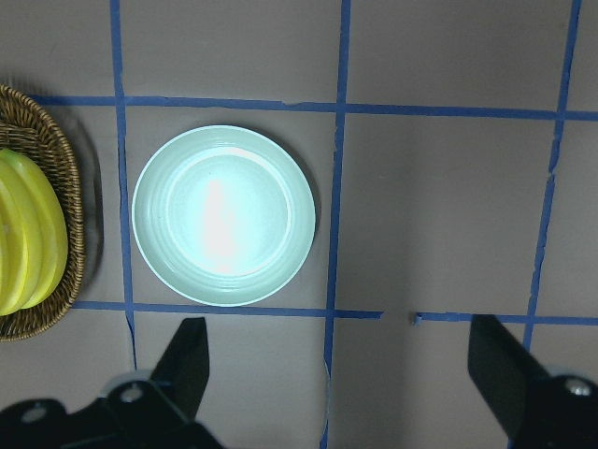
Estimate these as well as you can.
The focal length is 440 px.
what sideways move puts the gripper in line with the plate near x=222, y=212, in centimeters? Answer in JSON. Use signs: + is right.
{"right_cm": -11.2}
Report the distance the plate lies ahead of the fingertips along the gripper's heading. (in centimeters) Answer in JSON.
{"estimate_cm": 32.8}
